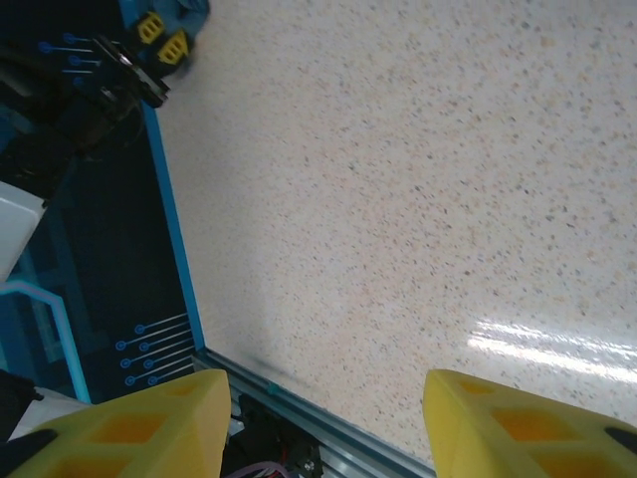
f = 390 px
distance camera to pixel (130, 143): 73.4 centimetres
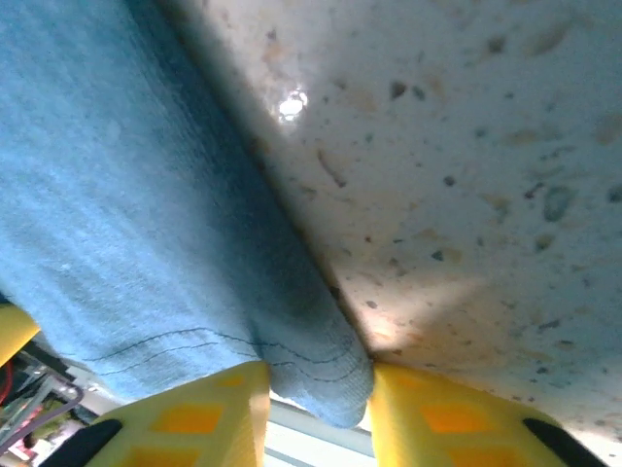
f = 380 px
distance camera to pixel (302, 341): 7.5 centimetres
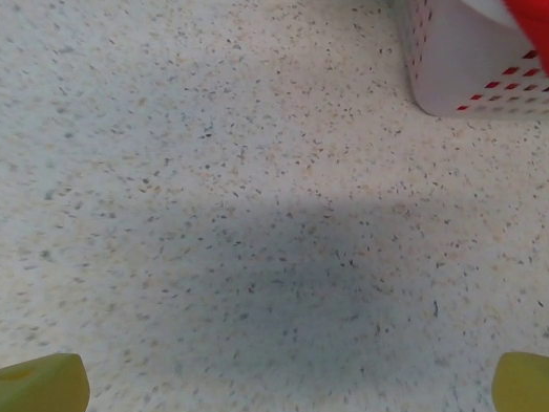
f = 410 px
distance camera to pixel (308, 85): 25.4 centimetres
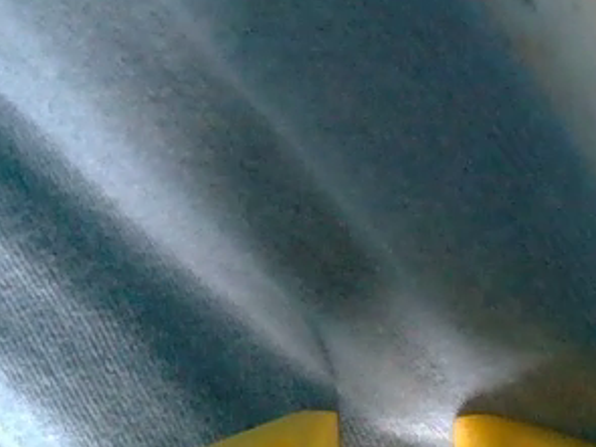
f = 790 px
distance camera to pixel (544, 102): 6.0 centimetres
